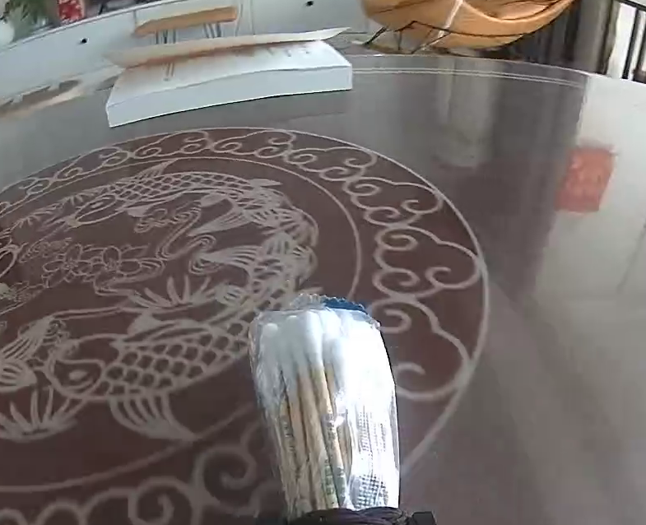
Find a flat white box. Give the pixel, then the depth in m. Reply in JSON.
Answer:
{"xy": [225, 72], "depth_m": 0.423}

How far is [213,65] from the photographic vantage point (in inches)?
17.42

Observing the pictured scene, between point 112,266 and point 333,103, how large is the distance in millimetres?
240

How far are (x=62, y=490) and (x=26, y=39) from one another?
9.766ft

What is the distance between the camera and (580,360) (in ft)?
0.594

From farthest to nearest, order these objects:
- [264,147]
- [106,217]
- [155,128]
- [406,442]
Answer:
[155,128], [264,147], [106,217], [406,442]

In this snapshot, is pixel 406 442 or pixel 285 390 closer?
pixel 285 390

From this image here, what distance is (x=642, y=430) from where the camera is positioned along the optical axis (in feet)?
0.501

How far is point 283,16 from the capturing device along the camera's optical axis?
248.3 centimetres

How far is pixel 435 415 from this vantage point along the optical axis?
16.2 centimetres

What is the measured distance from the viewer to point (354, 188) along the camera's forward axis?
0.287 m

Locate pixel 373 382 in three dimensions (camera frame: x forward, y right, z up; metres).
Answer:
(0.128, 0.013, -0.031)

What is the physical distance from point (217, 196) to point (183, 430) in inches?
6.25

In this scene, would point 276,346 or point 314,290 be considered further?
point 314,290

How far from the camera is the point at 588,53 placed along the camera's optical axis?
2048mm

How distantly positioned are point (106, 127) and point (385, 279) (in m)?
0.318

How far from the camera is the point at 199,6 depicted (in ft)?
7.819

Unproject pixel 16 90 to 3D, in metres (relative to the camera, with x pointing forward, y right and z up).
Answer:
(2.424, -1.707, 1.102)
